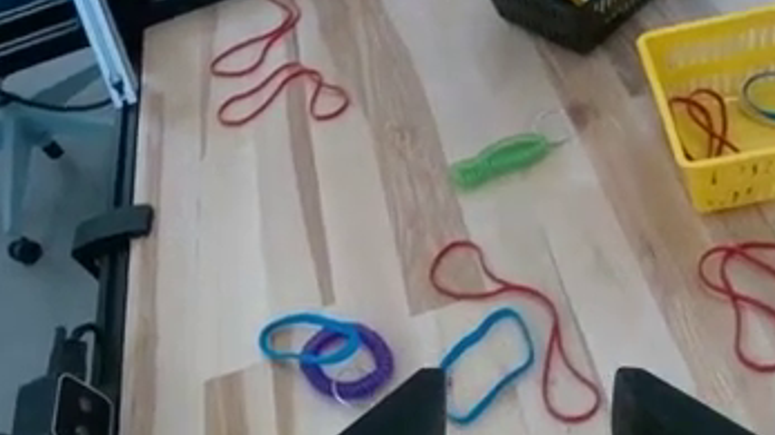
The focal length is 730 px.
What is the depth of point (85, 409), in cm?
40.4
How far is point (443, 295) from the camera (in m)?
0.432
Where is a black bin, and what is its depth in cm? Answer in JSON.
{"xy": [577, 25], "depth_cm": 48.5}
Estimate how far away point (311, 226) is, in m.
0.487
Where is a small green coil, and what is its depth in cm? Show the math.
Pixel: (521, 148)
Endpoints: (451, 179), (548, 139)
Size in pixels = √((548 - 451)² + (179 - 139)²) = 105 px
Physical size ≈ 7.0 cm
Distance = focal length · physical size / size in pixels = 730 · 7.0 / 105 = 48.7 cm
